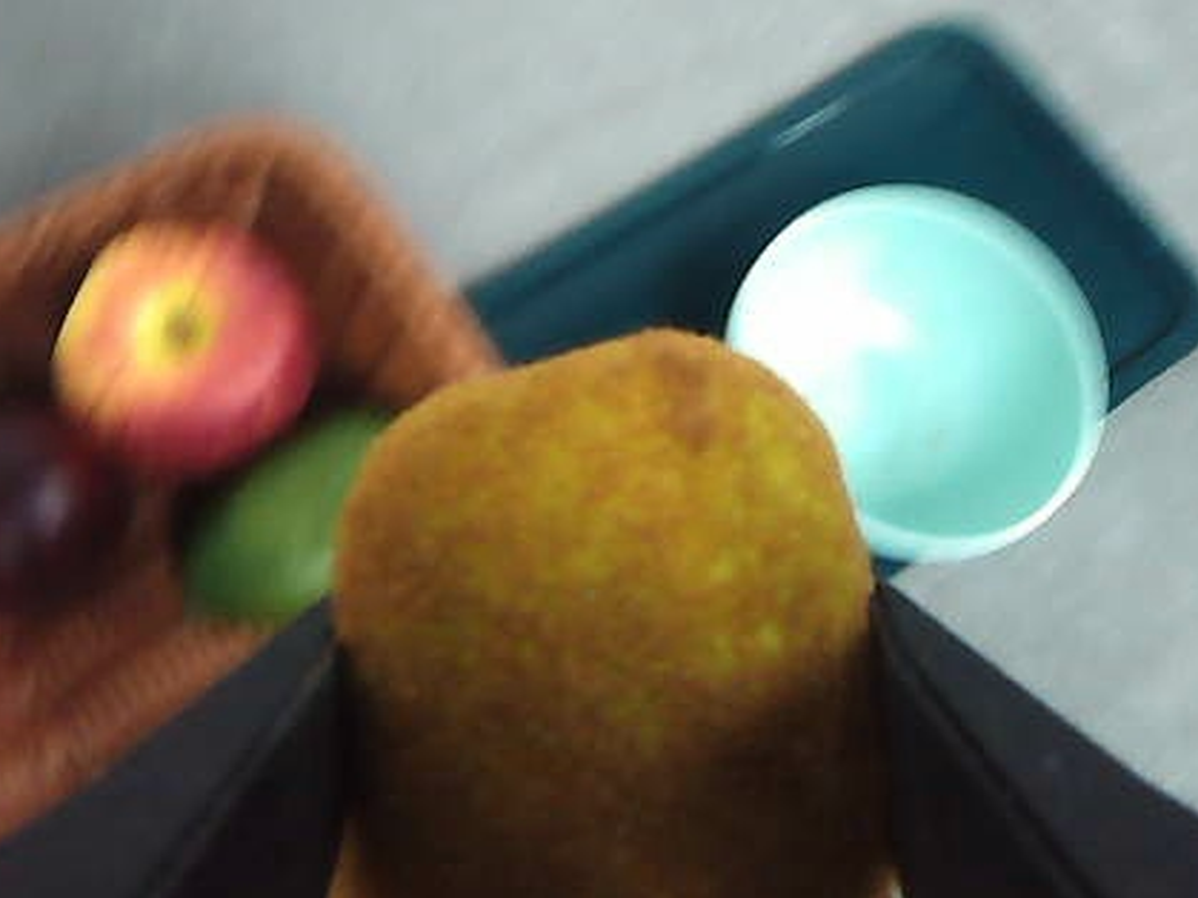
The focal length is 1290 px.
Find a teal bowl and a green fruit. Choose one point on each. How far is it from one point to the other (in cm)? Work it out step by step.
Teal bowl: pixel (919, 364), depth ≈ 46.3 cm
Green fruit: pixel (270, 524), depth ≈ 36.0 cm
Difference across the image ≈ 20.8 cm
Depth difference = 46.3 - 36.0 = 10.3 cm
Distance = √(difference across the image² + depth difference²) = √(20.8² + 10.3²) = 23.2 cm
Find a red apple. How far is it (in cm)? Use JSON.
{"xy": [187, 347], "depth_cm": 35.7}
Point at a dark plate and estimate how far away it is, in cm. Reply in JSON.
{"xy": [624, 270], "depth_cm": 46.9}
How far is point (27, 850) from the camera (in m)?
0.08
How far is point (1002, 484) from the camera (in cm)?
42.5
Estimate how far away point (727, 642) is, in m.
0.10
